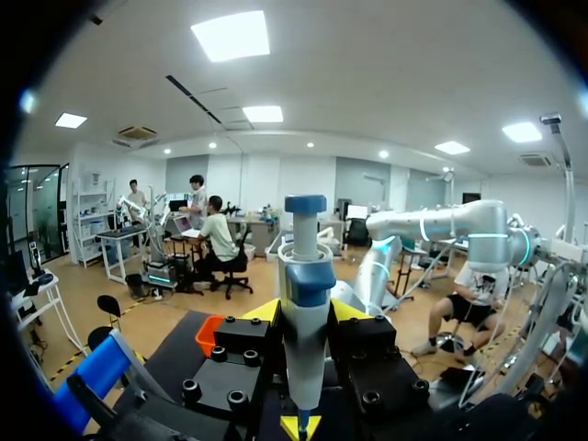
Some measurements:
depth from camera for the pipette at pixel <305, 304>
0.08 metres

depth from camera for the spot at <389, 107>
2.16 metres

depth from camera for the spot at <262, 169>
5.00 metres

depth from camera for the spot at <162, 237>
2.44 metres

